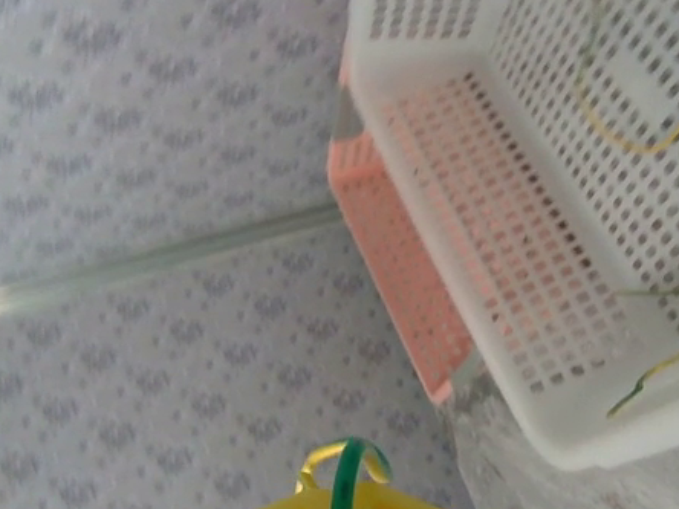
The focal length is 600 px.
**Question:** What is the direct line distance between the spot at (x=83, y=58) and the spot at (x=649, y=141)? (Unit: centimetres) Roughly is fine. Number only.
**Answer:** 47

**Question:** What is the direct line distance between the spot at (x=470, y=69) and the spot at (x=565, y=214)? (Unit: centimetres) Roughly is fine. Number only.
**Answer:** 15

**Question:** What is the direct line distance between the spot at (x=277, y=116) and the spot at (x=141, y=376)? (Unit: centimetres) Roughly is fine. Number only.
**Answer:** 42

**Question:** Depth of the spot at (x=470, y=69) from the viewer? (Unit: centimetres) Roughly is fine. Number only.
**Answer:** 48

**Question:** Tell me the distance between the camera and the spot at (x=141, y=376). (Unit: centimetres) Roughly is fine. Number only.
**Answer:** 84

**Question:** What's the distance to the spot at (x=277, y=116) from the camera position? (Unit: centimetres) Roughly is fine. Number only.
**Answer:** 73

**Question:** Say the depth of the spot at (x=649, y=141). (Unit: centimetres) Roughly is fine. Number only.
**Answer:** 35

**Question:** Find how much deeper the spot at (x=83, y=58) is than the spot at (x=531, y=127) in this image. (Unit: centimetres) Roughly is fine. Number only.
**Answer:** 10

